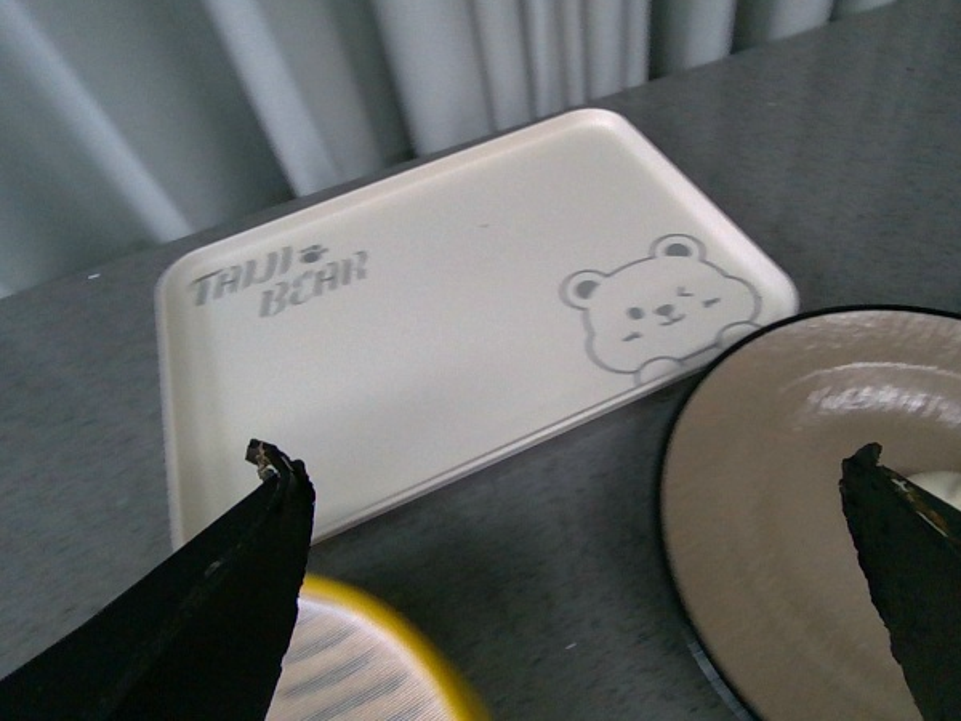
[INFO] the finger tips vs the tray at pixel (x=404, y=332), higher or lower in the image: lower
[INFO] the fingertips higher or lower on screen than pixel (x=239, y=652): higher
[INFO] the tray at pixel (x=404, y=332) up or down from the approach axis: down
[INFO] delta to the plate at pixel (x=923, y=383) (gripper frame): 7.6 inches to the right, 4.1 inches down, 7.2 inches forward
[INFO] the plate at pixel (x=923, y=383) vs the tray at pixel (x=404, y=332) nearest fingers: plate
